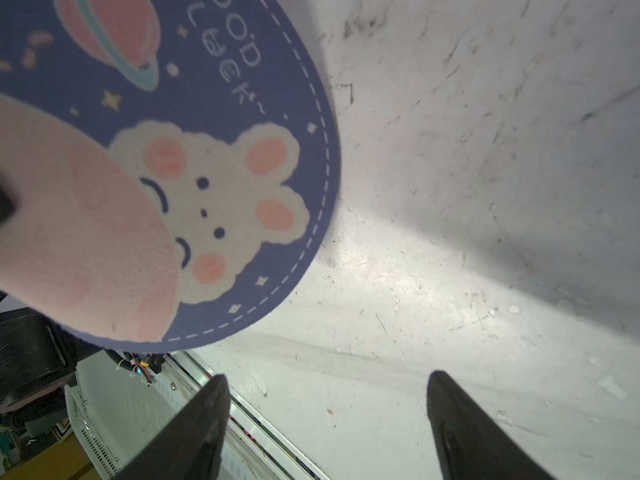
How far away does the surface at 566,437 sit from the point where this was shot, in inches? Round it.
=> Roughly 5 inches.
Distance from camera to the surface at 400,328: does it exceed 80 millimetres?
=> Yes.
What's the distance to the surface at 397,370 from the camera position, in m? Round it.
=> Roughly 0.17 metres.
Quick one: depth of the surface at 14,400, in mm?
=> Roughly 293 millimetres.
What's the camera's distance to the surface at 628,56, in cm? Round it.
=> Roughly 9 centimetres.
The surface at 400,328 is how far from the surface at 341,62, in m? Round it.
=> Roughly 0.14 metres.
